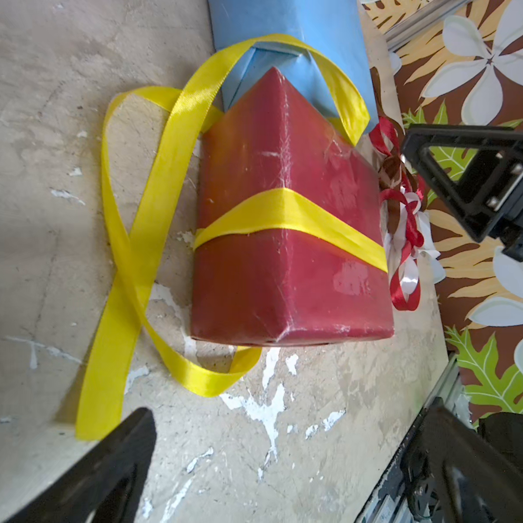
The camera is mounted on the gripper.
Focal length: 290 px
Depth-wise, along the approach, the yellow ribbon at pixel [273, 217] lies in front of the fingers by 7.1cm.
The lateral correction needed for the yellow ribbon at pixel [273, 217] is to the left.
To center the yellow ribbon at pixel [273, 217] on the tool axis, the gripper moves 1.0cm left and 4.1cm up.
